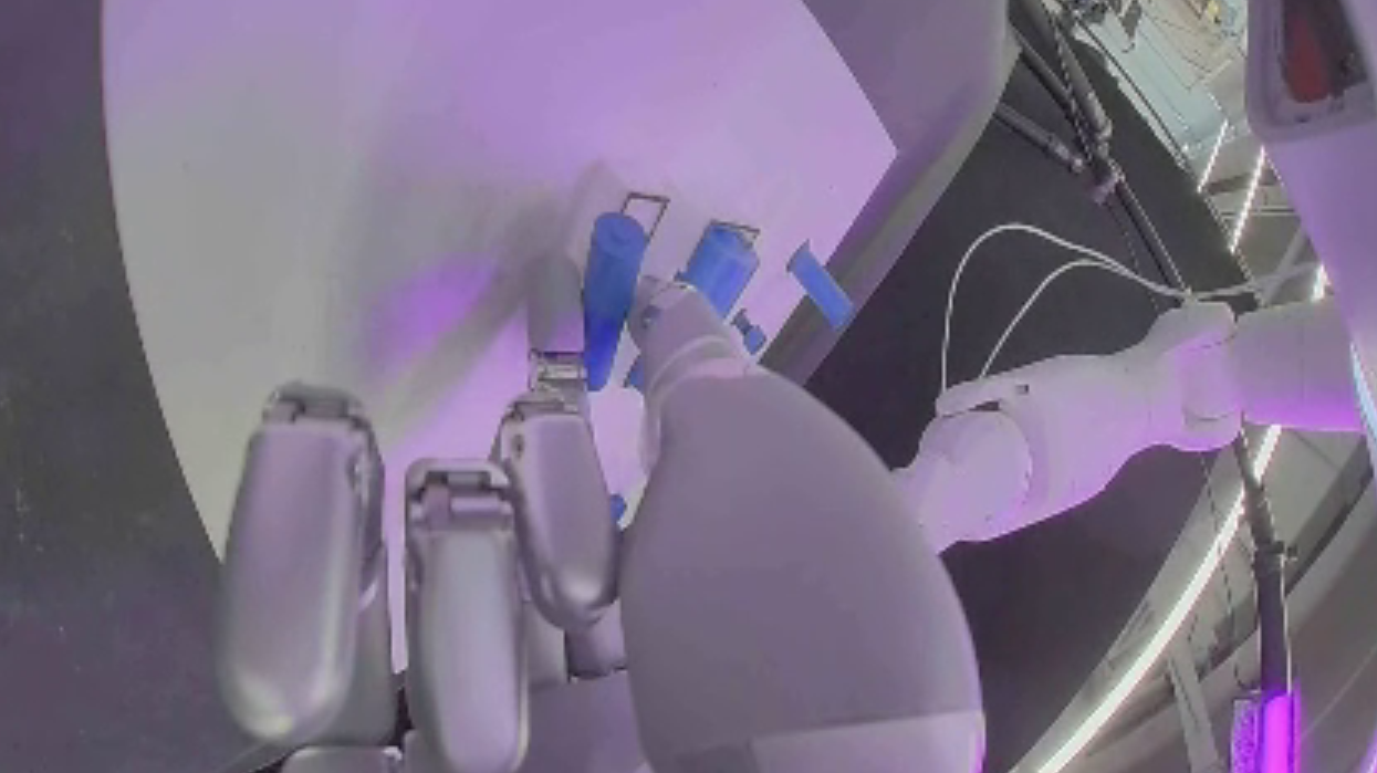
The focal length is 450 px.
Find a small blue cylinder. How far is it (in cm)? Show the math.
Position in the image: (724, 260)
Endpoints: (693, 249), (746, 284)
Size in pixels = sqrt((746 - 693)^2 + (284 - 249)^2) = 64 px
Real size ≈ 2.2 cm
Distance from the camera = focal length * real size / size in pixels = 450 * 2.2 / 64 = 15.5 cm
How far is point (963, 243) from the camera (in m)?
0.58
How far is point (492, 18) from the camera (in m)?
0.07
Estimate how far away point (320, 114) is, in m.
0.06
